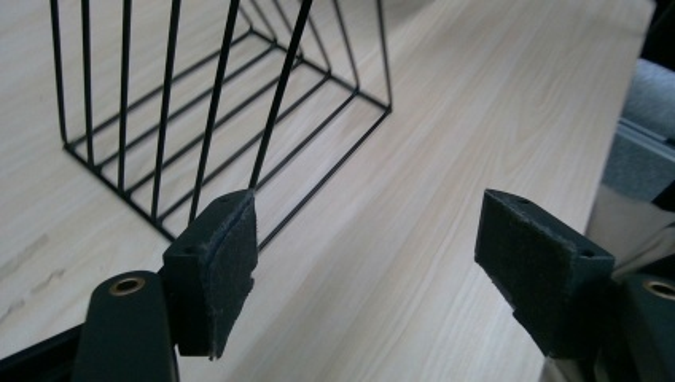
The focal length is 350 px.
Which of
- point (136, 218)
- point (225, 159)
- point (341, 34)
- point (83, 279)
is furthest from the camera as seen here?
point (341, 34)

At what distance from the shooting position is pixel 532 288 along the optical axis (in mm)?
78

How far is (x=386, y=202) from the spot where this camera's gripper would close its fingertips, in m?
0.14

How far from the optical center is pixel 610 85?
348mm

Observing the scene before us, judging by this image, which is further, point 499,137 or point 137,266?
point 499,137

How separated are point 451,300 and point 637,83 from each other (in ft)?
5.68

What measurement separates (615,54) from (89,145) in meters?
0.51

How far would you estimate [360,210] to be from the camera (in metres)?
0.25

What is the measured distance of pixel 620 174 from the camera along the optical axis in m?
1.16

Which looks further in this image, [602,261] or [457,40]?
[457,40]

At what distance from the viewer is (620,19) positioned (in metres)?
0.41

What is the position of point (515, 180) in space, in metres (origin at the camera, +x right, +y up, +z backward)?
(0.141, 0.008, -0.274)

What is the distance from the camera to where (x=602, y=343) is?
0.224 ft

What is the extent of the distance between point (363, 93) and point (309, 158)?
8.7cm

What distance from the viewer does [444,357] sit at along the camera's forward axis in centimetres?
20.4

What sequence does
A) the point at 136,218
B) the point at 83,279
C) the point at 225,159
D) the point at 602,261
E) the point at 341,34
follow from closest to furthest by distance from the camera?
the point at 602,261 < the point at 83,279 < the point at 136,218 < the point at 225,159 < the point at 341,34

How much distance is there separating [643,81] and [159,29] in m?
1.82

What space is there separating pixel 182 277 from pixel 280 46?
303 mm

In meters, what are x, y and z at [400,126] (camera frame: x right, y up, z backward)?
(0.053, 0.055, -0.292)

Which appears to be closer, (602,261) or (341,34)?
(602,261)

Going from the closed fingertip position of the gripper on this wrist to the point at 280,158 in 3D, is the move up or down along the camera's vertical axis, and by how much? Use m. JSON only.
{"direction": "up", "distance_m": 0.032}

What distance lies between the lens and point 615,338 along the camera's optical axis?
0.211ft

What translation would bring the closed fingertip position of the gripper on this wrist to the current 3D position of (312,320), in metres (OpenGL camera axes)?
(-0.024, -0.070, -0.093)

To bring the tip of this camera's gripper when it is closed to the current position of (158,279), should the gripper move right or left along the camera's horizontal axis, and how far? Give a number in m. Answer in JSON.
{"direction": "left", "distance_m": 0.044}

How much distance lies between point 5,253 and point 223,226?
22.2 cm

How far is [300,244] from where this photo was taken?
0.754 feet

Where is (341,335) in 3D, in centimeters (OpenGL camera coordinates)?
(0.2, -8.5, -20.4)
